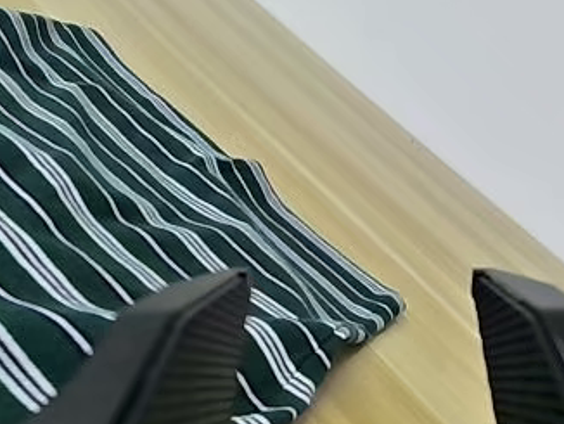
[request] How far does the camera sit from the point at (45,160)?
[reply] 255 mm
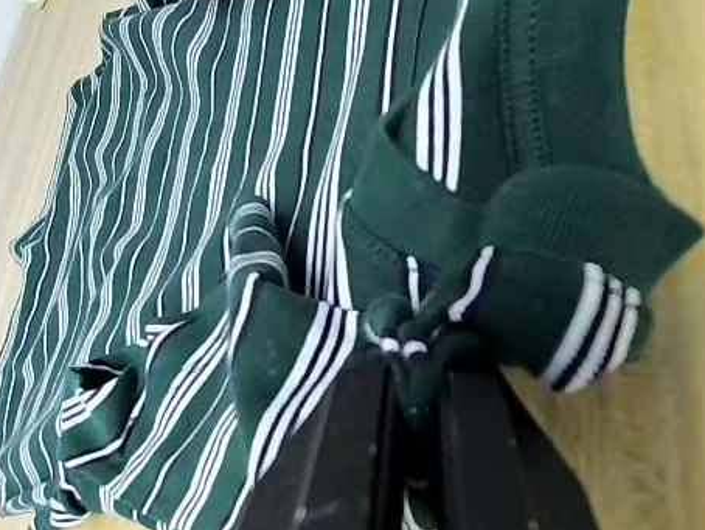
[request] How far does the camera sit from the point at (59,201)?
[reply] 422 mm
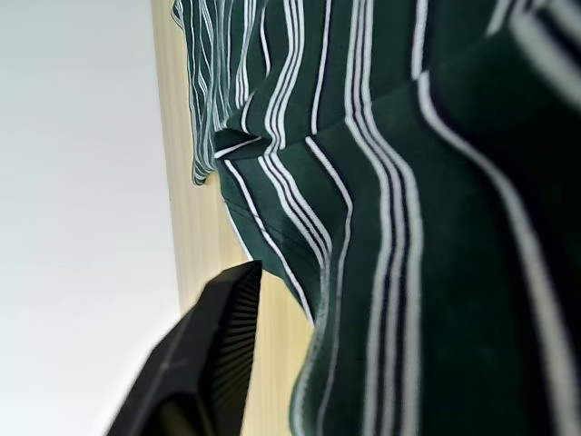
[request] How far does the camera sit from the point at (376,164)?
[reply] 89 mm
